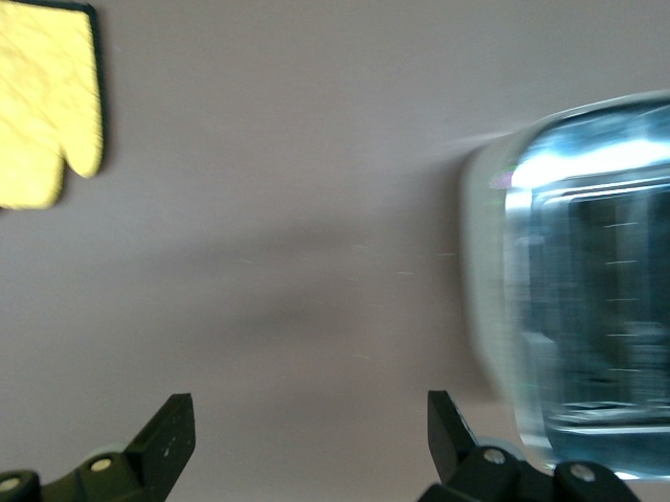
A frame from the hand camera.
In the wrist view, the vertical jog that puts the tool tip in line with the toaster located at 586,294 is 2.2 centimetres up.
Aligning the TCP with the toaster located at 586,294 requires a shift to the right.
